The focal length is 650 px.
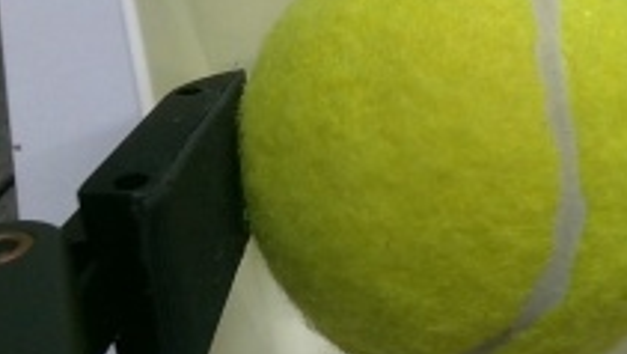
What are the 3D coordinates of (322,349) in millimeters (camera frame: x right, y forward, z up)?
(4, 208, -55)

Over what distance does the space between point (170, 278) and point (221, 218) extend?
0.053 ft

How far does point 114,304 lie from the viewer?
0.270 feet

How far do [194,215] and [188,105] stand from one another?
0.81 inches

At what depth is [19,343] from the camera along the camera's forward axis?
0.06 metres

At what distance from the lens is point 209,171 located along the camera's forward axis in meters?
0.09

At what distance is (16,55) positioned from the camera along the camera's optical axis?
283 millimetres

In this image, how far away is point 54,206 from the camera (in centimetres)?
25.0

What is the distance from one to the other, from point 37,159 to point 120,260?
198mm

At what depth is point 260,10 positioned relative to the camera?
237 mm

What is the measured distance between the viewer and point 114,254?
7.9cm

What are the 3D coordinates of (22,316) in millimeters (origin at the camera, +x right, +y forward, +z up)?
(-27, 68, -13)

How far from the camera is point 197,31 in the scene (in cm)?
23.1

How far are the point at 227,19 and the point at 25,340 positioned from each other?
7.29 inches

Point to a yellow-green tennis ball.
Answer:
(479, 153)
